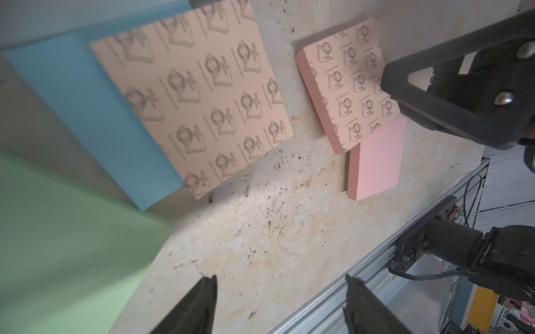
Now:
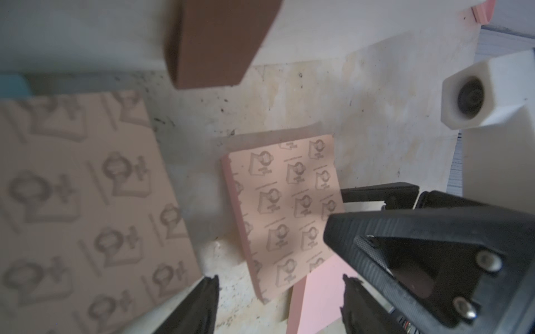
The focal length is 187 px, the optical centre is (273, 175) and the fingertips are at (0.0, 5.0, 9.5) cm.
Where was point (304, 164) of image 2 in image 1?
[354, 48]
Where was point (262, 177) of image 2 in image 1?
[327, 63]
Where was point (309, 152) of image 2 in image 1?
[357, 38]
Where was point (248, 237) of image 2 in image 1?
[326, 108]
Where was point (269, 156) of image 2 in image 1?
[329, 46]
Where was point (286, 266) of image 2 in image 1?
[354, 128]
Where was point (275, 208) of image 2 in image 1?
[340, 86]
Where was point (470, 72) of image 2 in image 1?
out of view
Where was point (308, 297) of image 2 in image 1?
[362, 170]
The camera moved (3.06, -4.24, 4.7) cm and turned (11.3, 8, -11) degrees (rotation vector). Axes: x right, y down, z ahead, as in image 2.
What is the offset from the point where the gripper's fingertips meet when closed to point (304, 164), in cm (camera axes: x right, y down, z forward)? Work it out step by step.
Same point in image 1: (354, 48)
Lens distortion: small, but non-square pixels can throw off triangulation
Depth by eye ≈ 10.7 cm
Right of the camera = (x - centre x) × depth / focal length = (304 - 273) × 10.7 / 187 = 1.8 cm
Down from the camera = (y - centre y) × depth / focal length = (164 - 175) × 10.7 / 187 = -0.6 cm
From the fingertips = (right, down, depth) - fingertips = (1.8, -0.6, 10.7) - (0.0, 5.0, 9.5) = (1.8, -5.6, 1.2) cm
Between the fingers? no
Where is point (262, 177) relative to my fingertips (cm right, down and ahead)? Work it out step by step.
Same point in image 1: (327, 63)
Lens distortion: small, but non-square pixels can throw off triangulation
Depth by eye ≈ 9.4 cm
Right of the camera = (x - centre x) × depth / focal length = (262 - 273) × 9.4 / 187 = -0.6 cm
Down from the camera = (y - centre y) × depth / focal length = (177 - 175) × 9.4 / 187 = 0.1 cm
From the fingertips = (right, down, depth) - fingertips = (-0.6, 0.1, 9.4) - (0.0, 5.0, 9.5) = (-0.6, -4.9, -0.1) cm
Between the fingers? no
